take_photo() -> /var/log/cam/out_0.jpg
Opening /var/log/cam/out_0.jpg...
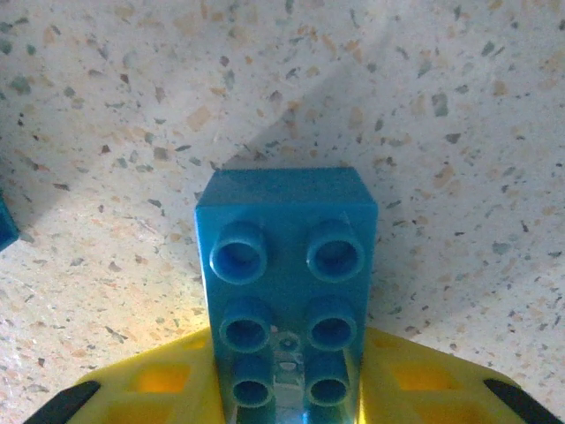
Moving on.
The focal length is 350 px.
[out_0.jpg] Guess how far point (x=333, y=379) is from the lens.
70 mm.
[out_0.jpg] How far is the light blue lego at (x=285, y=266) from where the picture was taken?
64 mm.
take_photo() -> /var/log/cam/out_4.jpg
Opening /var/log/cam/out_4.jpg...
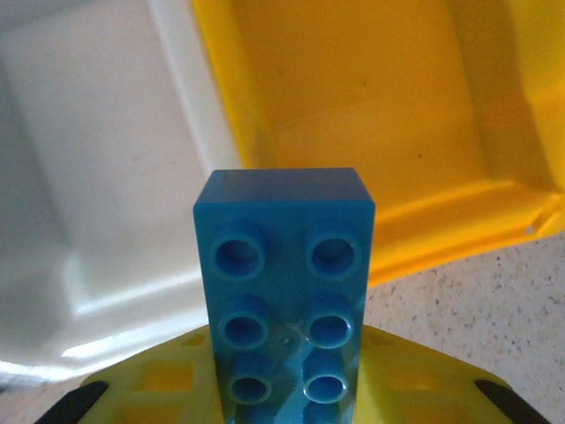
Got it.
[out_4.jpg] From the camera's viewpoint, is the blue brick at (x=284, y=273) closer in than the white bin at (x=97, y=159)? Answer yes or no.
Yes.
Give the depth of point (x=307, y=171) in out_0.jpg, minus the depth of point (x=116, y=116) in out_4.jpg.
-101 mm.
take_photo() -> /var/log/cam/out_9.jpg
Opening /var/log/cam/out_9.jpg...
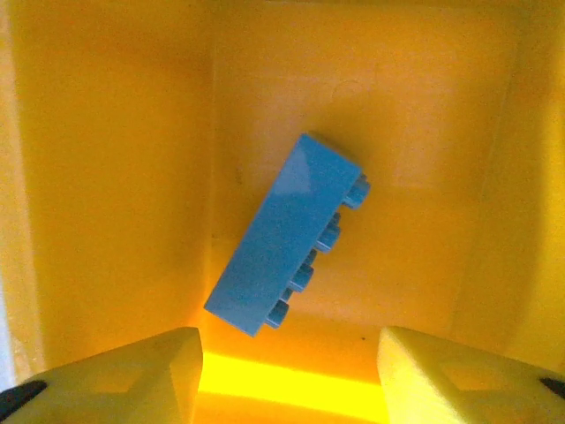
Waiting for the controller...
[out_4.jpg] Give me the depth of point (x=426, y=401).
57 mm.
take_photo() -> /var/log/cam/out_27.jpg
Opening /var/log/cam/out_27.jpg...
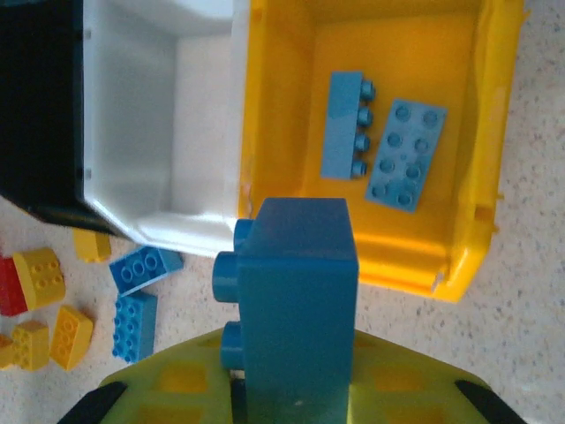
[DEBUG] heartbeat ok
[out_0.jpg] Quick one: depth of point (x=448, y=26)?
64 mm.
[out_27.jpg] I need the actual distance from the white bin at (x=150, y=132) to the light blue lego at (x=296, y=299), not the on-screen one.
247 mm.
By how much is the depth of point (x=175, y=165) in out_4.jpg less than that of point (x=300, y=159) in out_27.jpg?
57 mm.
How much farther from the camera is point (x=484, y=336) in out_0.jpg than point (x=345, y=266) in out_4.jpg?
30 mm.
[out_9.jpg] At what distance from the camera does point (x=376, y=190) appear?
121 mm.
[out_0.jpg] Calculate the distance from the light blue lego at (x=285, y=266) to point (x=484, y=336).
70 mm.
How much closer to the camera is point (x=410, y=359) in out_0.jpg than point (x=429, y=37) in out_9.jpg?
36 mm.
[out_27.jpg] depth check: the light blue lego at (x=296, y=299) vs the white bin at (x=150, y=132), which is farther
The white bin.
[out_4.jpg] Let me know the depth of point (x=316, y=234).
64 mm.
